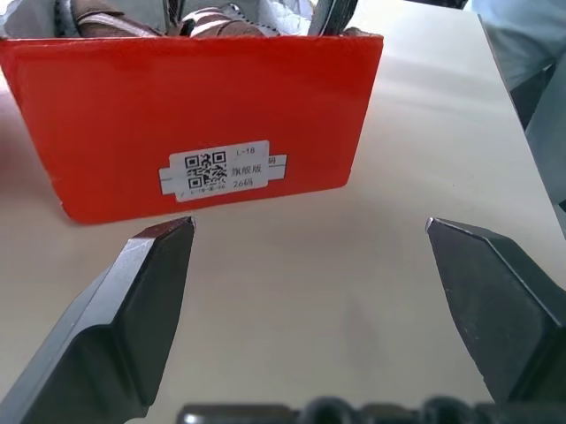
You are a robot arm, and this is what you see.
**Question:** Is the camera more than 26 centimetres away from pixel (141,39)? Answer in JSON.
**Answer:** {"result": false}

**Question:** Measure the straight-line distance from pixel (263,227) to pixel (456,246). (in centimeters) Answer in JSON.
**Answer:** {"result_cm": 9.8}

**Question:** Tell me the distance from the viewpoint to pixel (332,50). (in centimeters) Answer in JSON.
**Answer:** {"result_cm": 14.0}

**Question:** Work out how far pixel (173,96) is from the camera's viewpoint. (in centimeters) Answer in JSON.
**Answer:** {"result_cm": 13.0}

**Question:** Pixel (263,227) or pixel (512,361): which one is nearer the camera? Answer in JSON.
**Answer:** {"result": "pixel (512,361)"}

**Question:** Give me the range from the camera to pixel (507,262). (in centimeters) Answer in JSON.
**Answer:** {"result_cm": 7.1}

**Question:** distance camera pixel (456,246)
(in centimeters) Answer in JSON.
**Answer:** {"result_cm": 8.8}

